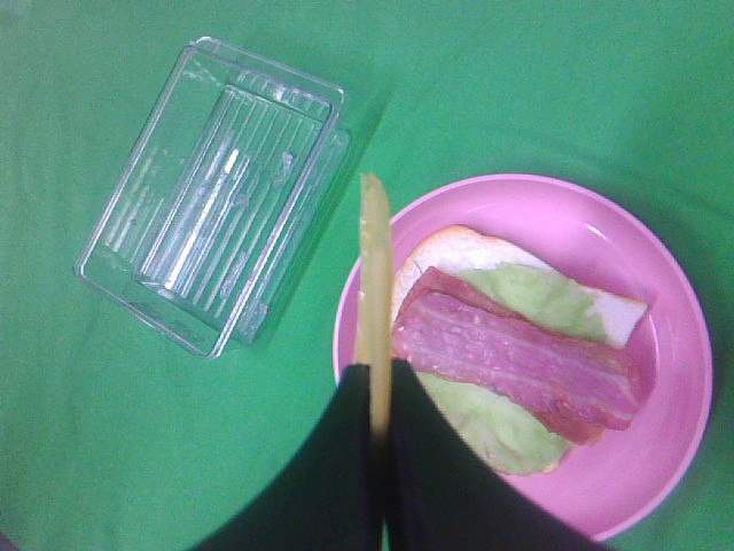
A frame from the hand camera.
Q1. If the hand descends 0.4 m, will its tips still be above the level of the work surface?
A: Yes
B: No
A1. B: No

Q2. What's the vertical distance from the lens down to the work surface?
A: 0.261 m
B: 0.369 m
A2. B: 0.369 m

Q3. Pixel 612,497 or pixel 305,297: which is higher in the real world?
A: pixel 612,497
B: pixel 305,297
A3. A: pixel 612,497

